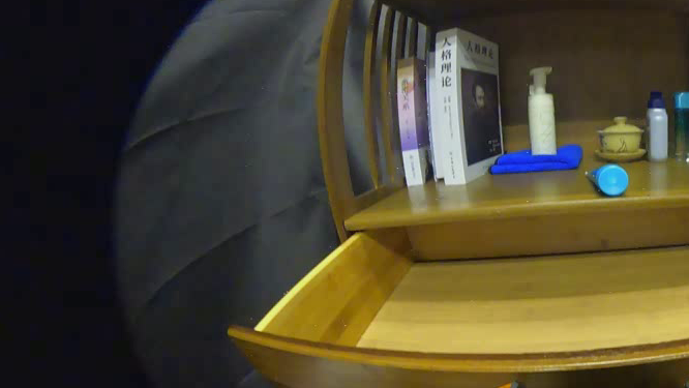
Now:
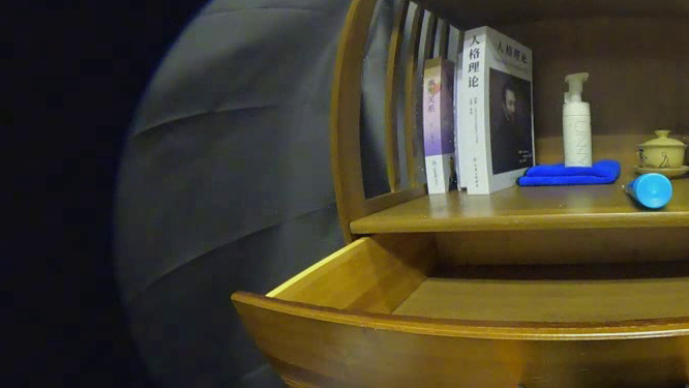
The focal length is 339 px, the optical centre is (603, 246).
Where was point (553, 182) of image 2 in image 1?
[523, 170]
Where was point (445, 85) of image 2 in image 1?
[418, 83]
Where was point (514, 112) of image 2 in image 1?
[484, 106]
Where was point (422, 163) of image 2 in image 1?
[400, 158]
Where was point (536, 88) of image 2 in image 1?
[502, 80]
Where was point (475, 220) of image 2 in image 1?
[456, 213]
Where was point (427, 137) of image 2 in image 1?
[403, 133]
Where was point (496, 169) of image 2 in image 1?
[470, 160]
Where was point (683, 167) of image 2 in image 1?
[640, 150]
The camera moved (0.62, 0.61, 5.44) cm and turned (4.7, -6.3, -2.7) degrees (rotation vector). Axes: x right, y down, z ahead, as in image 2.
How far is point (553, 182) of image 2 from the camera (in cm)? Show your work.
Match in image 1: (523, 170)
Lens distortion: too large to triangulate
Estimated depth ≈ 46.6 cm
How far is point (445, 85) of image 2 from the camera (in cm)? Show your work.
Match in image 1: (418, 83)
Lens distortion: too large to triangulate
Estimated depth ≈ 41.1 cm
